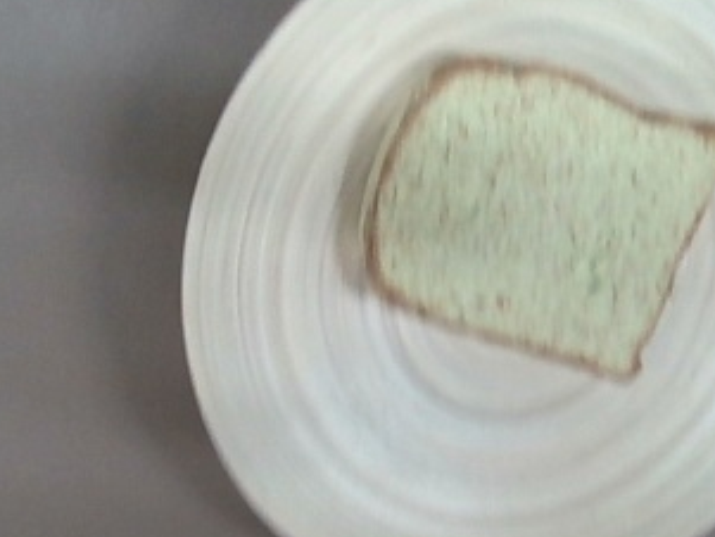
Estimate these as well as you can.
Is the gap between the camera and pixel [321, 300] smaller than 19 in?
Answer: yep
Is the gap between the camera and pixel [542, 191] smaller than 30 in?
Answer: yep
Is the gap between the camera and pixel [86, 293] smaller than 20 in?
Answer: yep
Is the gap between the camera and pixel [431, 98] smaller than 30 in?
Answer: yep
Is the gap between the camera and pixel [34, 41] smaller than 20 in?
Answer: yep
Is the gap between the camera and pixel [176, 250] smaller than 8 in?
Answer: nope
